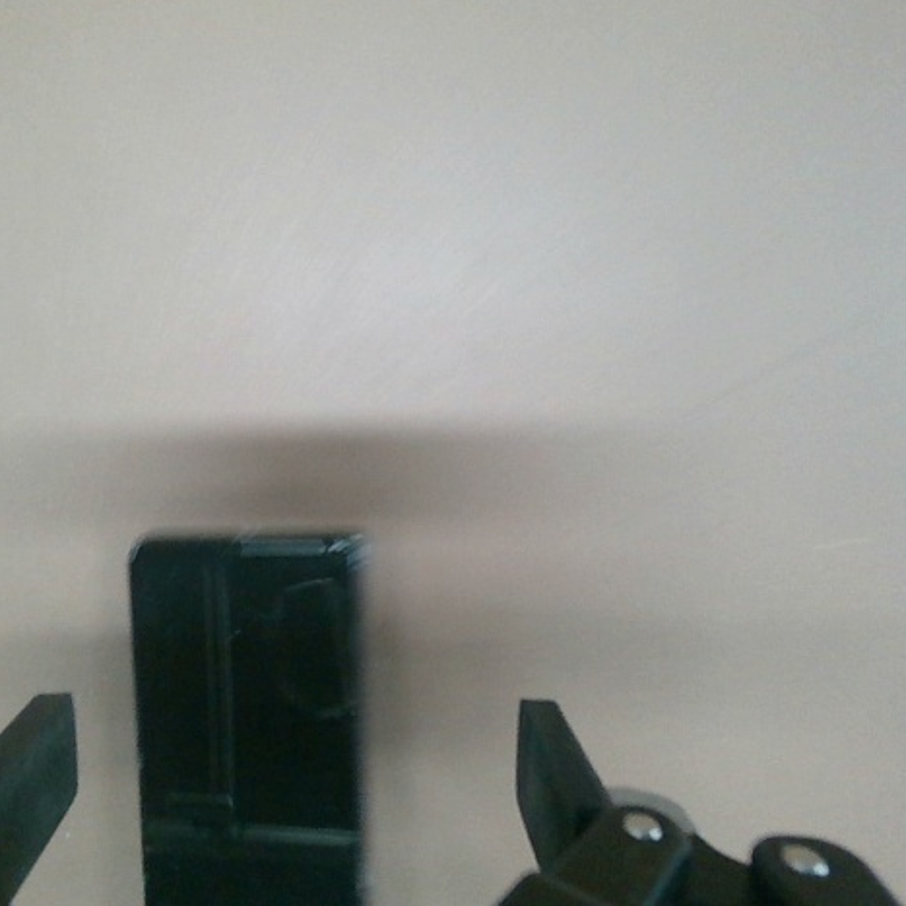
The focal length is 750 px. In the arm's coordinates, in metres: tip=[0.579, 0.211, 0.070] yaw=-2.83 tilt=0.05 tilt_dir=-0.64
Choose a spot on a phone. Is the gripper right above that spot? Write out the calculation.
Phone: at (247, 658)
Where the gripper would land: (323, 624)
Gap right in the image ≈ -0.024 m
Gap up in the image ≈ -0.011 m
Image right, in the arm's axes = (cos(yaw), sin(yaw)) = (cos(-2.83), sin(-2.83)) = (-0.952, -0.307)
Image up, in the arm's axes = (-sin(yaw), cos(yaw)) = (0.307, -0.952)
Move = gap right · image right + gap up · image up = -0.024 · (-0.952, -0.307) + (-0.011) · (0.307, -0.952) = (0.019, 0.018) m
Target = tip + move = (0.579, 0.211) + (0.019, 0.018) = (0.598, 0.229) m
Distance to move = √(0.019² + 0.018²) = 0.026 m
Lined up (within 0.02 m)? 0.026 ≥ 0.02, so no
